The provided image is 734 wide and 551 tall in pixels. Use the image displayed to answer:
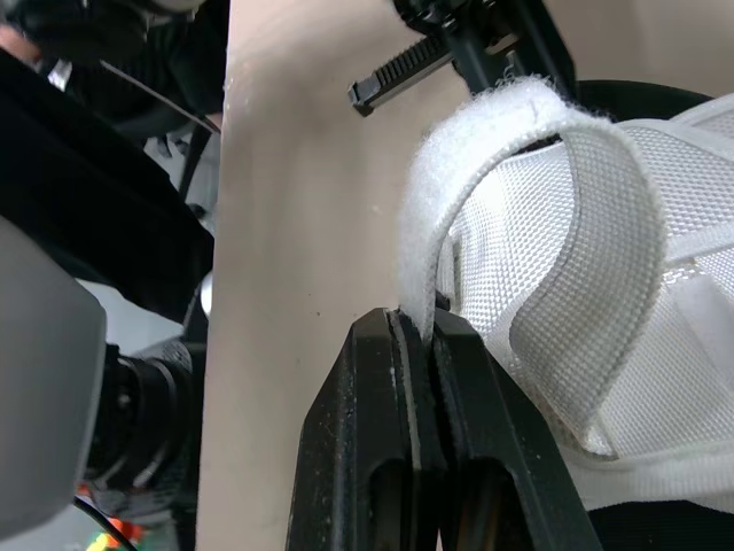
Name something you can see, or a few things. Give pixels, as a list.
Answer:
- white strap [508,119]

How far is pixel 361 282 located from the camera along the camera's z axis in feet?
0.698

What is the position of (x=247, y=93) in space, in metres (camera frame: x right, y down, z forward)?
(-0.082, -0.128, 0.308)

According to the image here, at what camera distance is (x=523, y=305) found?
93 millimetres

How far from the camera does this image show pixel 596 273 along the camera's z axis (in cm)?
7.7

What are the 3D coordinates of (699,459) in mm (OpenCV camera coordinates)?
(64, 34, 84)

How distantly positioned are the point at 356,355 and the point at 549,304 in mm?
40

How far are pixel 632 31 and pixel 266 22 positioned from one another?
251 millimetres

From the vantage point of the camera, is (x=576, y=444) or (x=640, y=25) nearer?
(x=576, y=444)

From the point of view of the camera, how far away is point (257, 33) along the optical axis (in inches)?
12.85

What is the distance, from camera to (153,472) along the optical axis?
311mm

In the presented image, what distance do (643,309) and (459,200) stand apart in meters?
0.037

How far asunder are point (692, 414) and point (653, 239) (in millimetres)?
43

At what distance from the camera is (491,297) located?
0.370 feet

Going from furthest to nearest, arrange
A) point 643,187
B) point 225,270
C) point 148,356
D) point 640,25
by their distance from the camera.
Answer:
point 148,356 > point 225,270 > point 640,25 > point 643,187

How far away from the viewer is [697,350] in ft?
0.289

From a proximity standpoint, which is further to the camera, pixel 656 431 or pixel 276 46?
pixel 276 46

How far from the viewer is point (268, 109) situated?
11.45 inches
